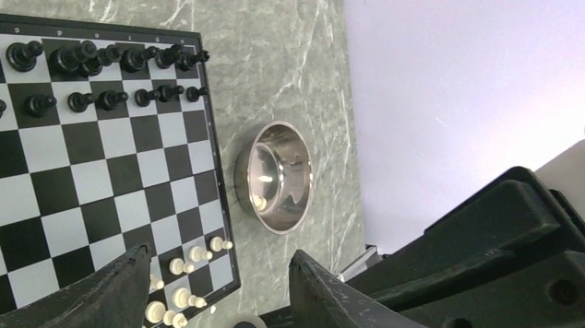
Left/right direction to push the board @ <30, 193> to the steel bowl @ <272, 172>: right.
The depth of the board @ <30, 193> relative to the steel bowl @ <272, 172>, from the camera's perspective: closer.
